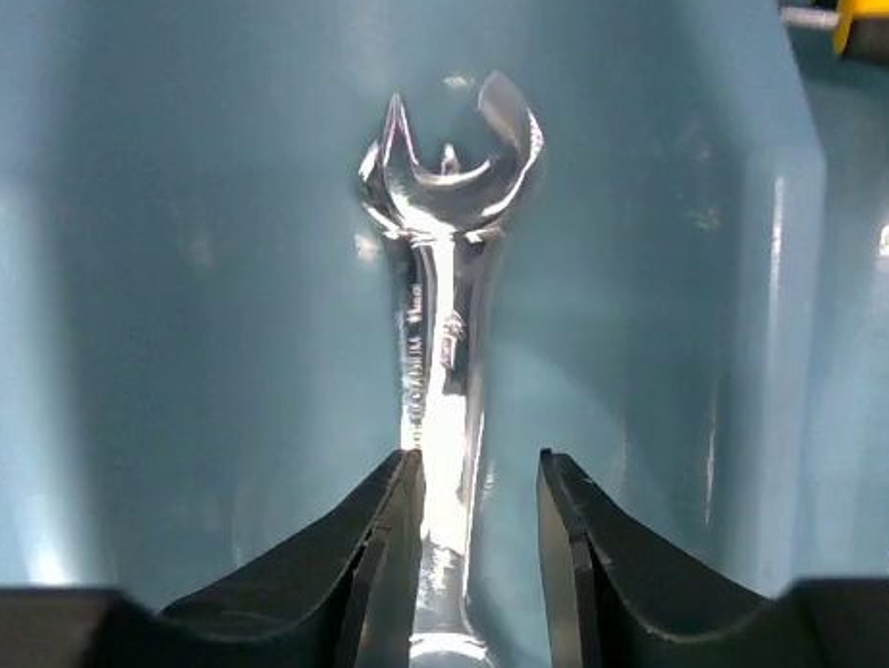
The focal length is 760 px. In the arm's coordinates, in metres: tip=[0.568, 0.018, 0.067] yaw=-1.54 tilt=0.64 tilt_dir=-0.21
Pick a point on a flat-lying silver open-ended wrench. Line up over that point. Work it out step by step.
Flat-lying silver open-ended wrench: pixel (442, 219)
Spot straight below the gripper: (451, 405)
Error right in the image ≈ -0.002 m
Error up in the image ≈ 0.046 m
Image right, in the arm's axes = (cos(yaw), sin(yaw)) = (cos(-1.54), sin(-1.54)) = (0.031, -1.000)
Image up, in the arm's axes = (-sin(yaw), cos(yaw)) = (1.000, 0.031)
Move = error right · image right + error up · image up = -0.002 · (0.031, -1.000) + 0.046 · (1.000, 0.031) = (0.046, 0.003) m
Goal = tip + move = (0.568, 0.018) + (0.046, 0.003) = (0.614, 0.021) m
Length of the move = √(0.046² + 0.003²) = 0.046 m
Lined up to begin with (within 0.02 m)? 0.046 ≥ 0.02, so no
